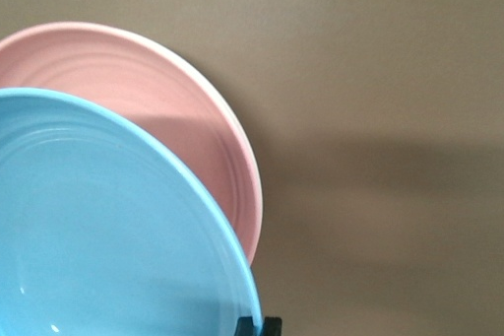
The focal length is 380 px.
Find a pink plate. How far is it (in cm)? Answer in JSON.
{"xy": [112, 67], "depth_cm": 22.3}
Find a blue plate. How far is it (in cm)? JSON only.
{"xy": [110, 274], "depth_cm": 18.2}
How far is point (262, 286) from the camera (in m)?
0.274
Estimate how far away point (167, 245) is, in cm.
17.1
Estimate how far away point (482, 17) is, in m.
0.207
